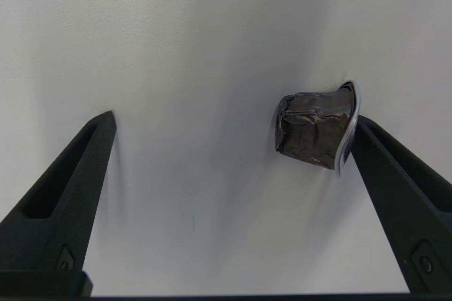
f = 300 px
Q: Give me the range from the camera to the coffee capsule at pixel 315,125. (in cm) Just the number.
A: 10.7
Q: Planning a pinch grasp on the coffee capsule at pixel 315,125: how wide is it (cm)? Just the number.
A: 3.0
